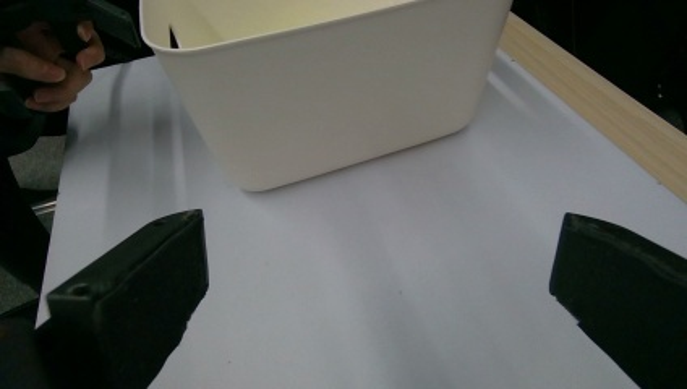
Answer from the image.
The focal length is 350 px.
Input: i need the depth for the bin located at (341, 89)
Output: 24.4 centimetres
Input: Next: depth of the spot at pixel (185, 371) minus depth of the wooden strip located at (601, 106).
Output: -15.3 centimetres
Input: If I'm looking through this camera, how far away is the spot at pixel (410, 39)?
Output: 23.1 centimetres
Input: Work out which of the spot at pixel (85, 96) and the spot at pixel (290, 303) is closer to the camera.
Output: the spot at pixel (290, 303)
